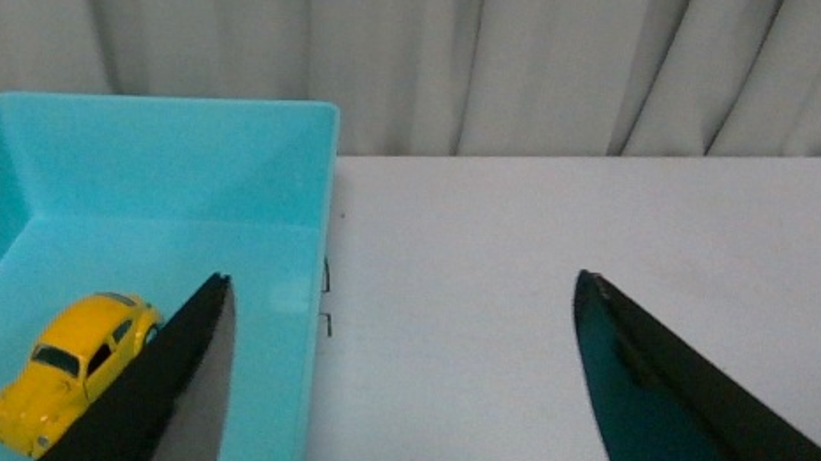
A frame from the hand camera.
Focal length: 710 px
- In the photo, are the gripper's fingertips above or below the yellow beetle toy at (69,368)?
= above
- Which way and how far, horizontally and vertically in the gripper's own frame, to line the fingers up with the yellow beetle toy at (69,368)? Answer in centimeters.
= 14.1 to the left, 21.3 down
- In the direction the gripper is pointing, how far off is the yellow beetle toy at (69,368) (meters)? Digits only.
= 0.171
